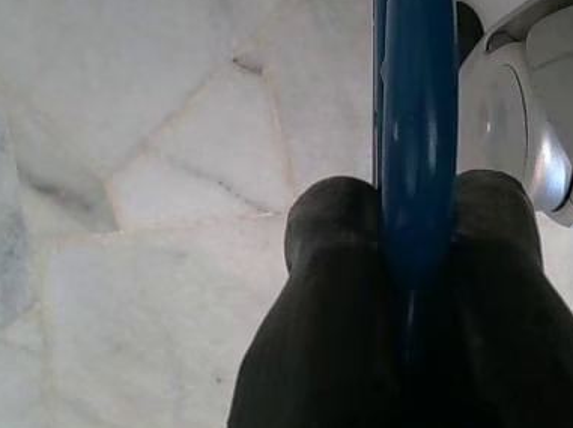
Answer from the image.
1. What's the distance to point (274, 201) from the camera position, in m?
0.644 metres.
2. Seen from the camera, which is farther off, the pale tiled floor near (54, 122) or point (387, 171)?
The pale tiled floor near (54, 122).
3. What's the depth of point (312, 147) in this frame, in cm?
62.0 centimetres.
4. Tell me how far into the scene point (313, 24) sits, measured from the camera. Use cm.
58.2 centimetres.
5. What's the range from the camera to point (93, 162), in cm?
66.2 centimetres.
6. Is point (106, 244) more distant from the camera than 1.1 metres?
No.
